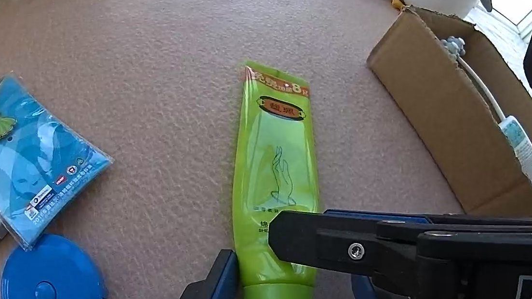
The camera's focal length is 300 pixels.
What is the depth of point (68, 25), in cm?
14.3
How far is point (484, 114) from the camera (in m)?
0.16
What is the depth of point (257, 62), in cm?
18.7
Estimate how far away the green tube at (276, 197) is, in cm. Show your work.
True span ≈ 4.1 cm
Edges: (232, 197), (318, 197)
Apparent span = 318 − 232 = 86 px
Depth = focal length × true span ÷ apparent span = 300 × 4.1 ÷ 86 = 14.3 cm
